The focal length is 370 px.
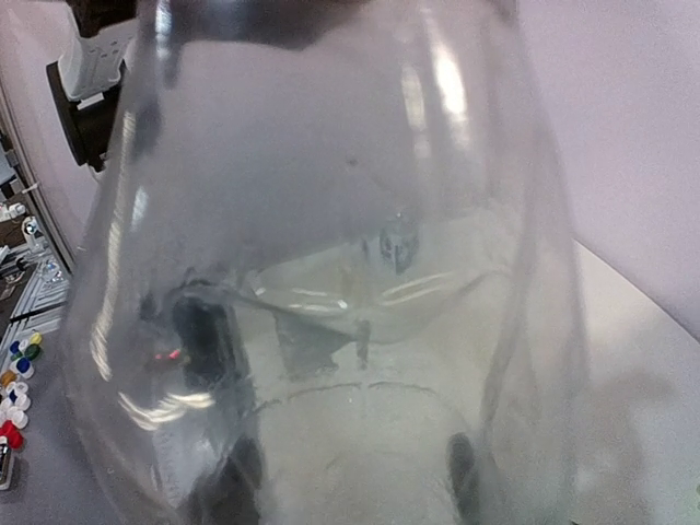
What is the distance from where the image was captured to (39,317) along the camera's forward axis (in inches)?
26.03

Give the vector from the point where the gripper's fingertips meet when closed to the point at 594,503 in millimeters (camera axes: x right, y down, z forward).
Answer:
(282, 229, 213)

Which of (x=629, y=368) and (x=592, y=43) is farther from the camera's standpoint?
(x=592, y=43)

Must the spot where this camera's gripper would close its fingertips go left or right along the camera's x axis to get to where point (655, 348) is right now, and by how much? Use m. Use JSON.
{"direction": "right", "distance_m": 0.496}

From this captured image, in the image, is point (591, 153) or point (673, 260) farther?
point (591, 153)

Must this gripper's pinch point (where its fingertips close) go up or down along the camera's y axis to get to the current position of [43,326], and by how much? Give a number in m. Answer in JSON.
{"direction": "down", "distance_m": 0.095}

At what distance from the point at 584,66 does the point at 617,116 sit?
11.8 cm

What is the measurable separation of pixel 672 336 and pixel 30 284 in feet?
4.897

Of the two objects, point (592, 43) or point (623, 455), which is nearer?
point (623, 455)

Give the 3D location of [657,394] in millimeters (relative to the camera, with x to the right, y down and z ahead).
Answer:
(449, 195, 394)

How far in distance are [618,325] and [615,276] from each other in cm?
13.8

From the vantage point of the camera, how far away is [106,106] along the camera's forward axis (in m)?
0.330

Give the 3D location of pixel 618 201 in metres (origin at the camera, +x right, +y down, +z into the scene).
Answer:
(0.509, -0.114, 0.580)

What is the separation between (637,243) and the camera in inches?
22.06

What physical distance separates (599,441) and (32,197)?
0.988 meters

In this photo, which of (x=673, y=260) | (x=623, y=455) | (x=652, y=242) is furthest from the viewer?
(x=652, y=242)

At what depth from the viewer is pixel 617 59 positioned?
1.550 ft

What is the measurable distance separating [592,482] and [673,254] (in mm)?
421

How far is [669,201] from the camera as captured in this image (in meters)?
0.469

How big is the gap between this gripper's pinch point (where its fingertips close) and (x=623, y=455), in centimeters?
46.9

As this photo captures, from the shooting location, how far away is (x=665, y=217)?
48.5 cm

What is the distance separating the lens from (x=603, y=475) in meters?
0.330

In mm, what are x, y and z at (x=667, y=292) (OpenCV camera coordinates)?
(576, 57, 508)

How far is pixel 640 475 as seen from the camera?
314 mm

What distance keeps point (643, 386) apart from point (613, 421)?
0.293 ft

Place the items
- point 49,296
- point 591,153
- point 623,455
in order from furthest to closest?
point 49,296, point 591,153, point 623,455

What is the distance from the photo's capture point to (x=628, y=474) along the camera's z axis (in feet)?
1.051
